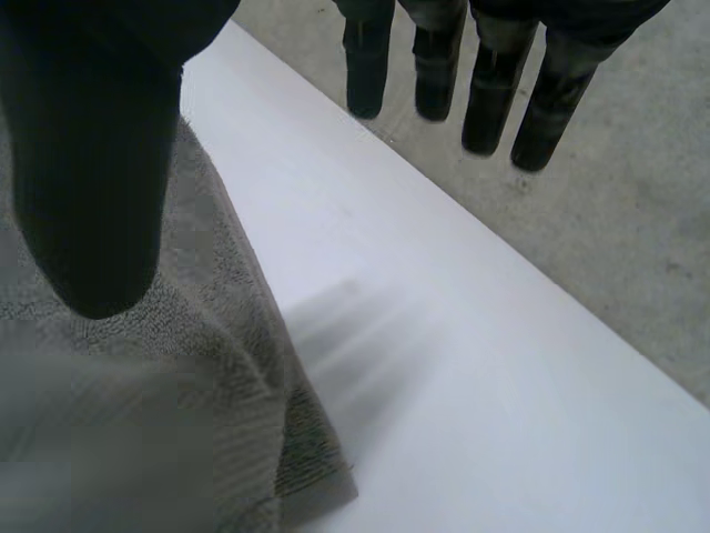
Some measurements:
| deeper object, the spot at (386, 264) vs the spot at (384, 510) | The spot at (386, 264). |
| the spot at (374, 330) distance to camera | 331 mm. |
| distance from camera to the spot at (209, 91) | 507 mm. |
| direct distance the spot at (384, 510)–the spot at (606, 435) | 246 mm. |
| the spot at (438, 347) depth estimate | 355 mm. |
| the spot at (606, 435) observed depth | 375 mm. |
